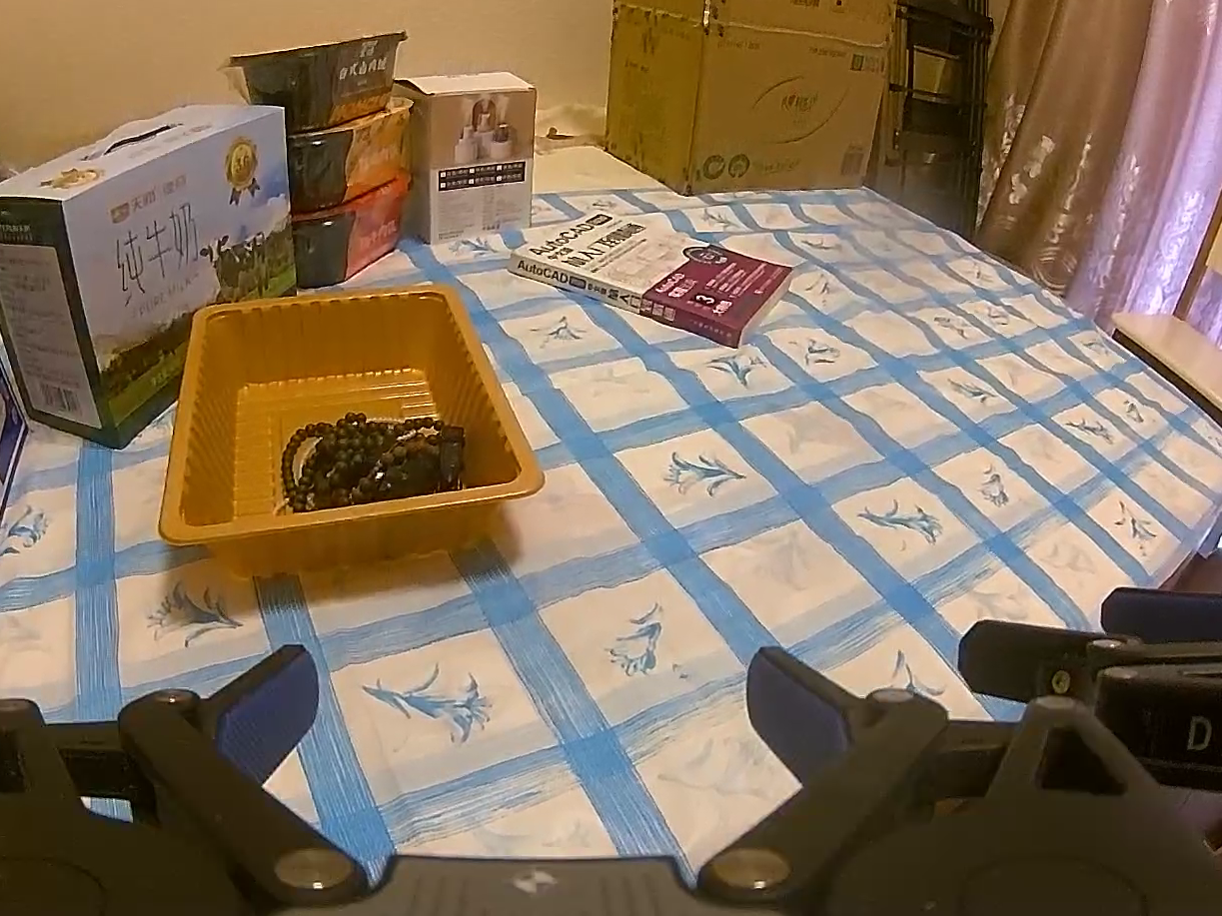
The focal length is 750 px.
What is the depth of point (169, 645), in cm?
37.9
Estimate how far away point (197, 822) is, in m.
0.065
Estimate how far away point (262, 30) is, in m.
1.086
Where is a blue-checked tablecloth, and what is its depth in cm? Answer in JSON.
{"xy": [803, 480], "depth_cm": 52.2}
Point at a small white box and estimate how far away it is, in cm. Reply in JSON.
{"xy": [477, 151], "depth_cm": 79.1}
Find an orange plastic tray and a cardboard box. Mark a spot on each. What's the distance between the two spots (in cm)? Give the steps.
Orange plastic tray: pixel (222, 480), depth ≈ 46.2 cm
Cardboard box: pixel (743, 91), depth ≈ 97.3 cm
Offset across the image ≈ 77.5 cm
Depth offset = 97.3 - 46.2 = 51.1 cm
Straight-line distance = √(offset across the image² + depth offset²) = √(77.5² + 51.1²) = 92.8 cm
